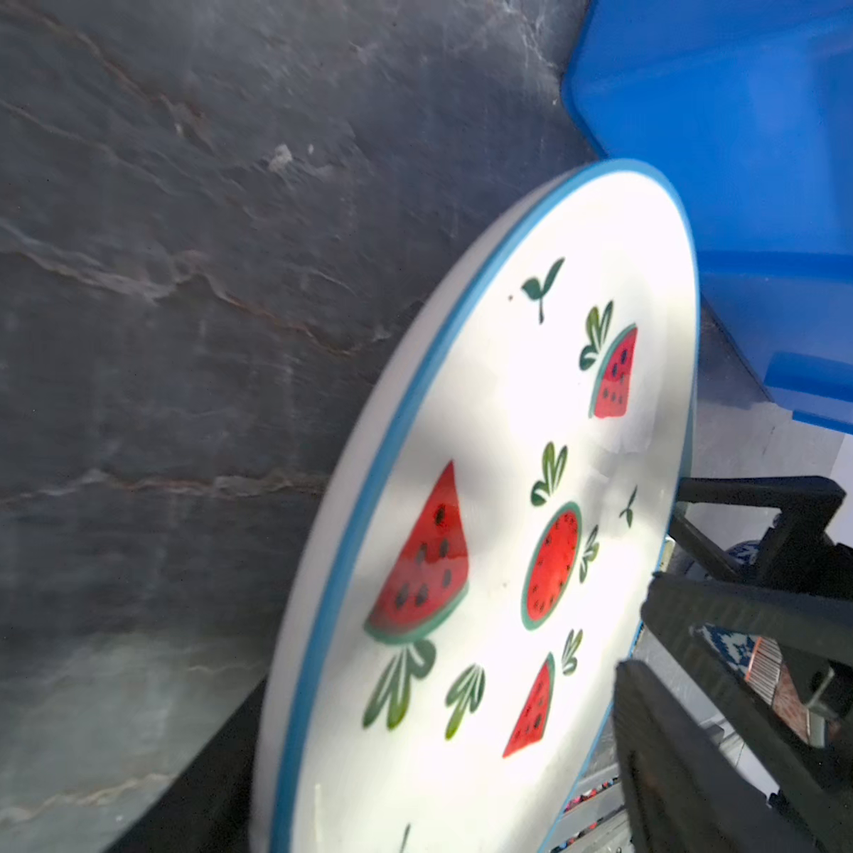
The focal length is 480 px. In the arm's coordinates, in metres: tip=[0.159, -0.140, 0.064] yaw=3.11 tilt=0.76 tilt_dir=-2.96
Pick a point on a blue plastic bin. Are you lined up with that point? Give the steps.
Blue plastic bin: pixel (842, 129)
Going straight down, the gripper lands at: (396, 650)
Offset right in the image ≈ 0.111 m
Offset up in the image ≈ 0.105 m
Image right, in the arm's axes = (cos(yaw), sin(yaw)) = (cos(3.11), sin(3.11)) = (-1.000, 0.032)
Image up, in the arm's axes = (-sin(yaw), cos(yaw)) = (-0.032, -1.000)
Move = offset right · image right + offset up · image up = 0.111 · (-1.000, 0.032) + 0.105 · (-0.032, -1.000) = (-0.114, -0.101) m
Target = tip + move = (0.159, -0.140) + (-0.114, -0.101) = (0.045, -0.241) m
Distance to move = √((-0.114)² + (-0.101)²) = 0.152 m
Lined up (within 0.02 m)? 0.152 ≥ 0.02, so no
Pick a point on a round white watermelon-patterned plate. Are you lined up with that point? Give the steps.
Round white watermelon-patterned plate: pixel (487, 537)
Going straight down, the gripper lands at: (396, 650)
Offset right in the image ≈ 0.035 m
Offset up in the image ≈ 0.010 m
Image right, in the arm's axes = (cos(yaw), sin(yaw)) = (cos(3.11), sin(3.11)) = (-1.000, 0.032)
Image up, in the arm's axes = (-sin(yaw), cos(yaw)) = (-0.032, -1.000)
Move = offset right · image right + offset up · image up = 0.035 · (-1.000, 0.032) + 0.010 · (-0.032, -1.000) = (-0.035, -0.009) m
Target = tip + move = (0.159, -0.140) + (-0.035, -0.009) = (0.124, -0.149) m
Distance to move = √((-0.035)² + (-0.009)²) = 0.036 m
Lined up (within 0.02 m)? 0.036 ≥ 0.02, so no
